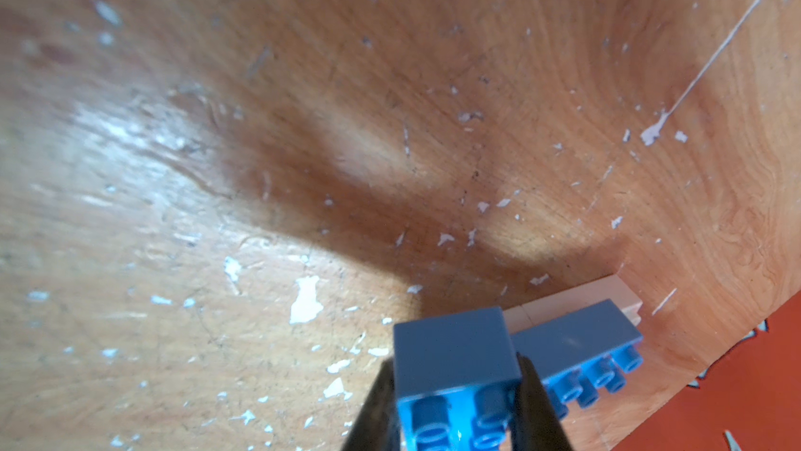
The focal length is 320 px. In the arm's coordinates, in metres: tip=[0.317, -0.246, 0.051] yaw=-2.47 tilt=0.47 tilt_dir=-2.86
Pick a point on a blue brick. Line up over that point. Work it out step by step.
Blue brick: pixel (457, 367)
Where the gripper would land: (445, 376)
Offset right in the picture ≈ 0.001 m
Offset up in the picture ≈ 0.014 m
Picture right, in the arm's axes = (cos(yaw), sin(yaw)) = (cos(-2.47), sin(-2.47)) = (-0.783, -0.622)
Picture up, in the arm's axes = (-sin(yaw), cos(yaw)) = (0.622, -0.783)
Move = offset right × picture right + offset up × picture up = 0.001 × (-0.783, -0.622) + 0.014 × (0.622, -0.783) = (0.008, -0.012) m
Goal = tip + move = (0.317, -0.246) + (0.008, -0.012) = (0.325, -0.258) m
Distance to move = √(0.008² + (-0.012)²) = 0.014 m
Lined up to begin with (within 0.02 m)? 0.014 < 0.02, so yes
